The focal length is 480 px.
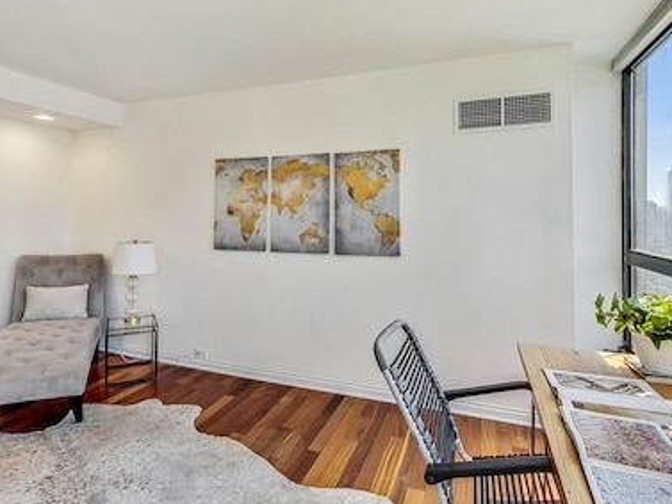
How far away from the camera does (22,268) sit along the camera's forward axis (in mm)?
4007

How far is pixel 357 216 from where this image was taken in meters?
3.79

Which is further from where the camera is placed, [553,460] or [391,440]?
[391,440]

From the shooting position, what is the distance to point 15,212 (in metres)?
4.08

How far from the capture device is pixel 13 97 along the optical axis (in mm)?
3328

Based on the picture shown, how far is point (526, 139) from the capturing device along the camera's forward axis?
345 cm

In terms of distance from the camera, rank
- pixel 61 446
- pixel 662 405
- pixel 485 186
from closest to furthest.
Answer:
pixel 662 405
pixel 61 446
pixel 485 186

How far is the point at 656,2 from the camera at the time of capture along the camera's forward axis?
2834mm

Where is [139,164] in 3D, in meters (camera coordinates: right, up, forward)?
(-1.92, 0.85, 4.43)

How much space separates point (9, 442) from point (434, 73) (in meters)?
3.74

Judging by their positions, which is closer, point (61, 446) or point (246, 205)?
point (61, 446)

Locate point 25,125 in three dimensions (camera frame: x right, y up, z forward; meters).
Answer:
(-2.95, 1.21, 4.16)

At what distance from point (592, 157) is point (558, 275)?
2.98 feet

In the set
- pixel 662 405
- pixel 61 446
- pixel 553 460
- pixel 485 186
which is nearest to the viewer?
pixel 553 460

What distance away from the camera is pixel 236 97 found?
4112mm

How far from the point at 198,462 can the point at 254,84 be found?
2.92m

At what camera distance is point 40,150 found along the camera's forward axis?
4315mm

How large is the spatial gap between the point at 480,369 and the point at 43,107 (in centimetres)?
391

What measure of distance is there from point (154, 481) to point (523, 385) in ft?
6.01

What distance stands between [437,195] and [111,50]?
2451 mm

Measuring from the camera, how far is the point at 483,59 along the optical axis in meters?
3.52

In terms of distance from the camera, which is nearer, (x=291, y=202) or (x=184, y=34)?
(x=184, y=34)

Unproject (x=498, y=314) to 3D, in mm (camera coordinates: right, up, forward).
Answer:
(1069, -437, 3525)
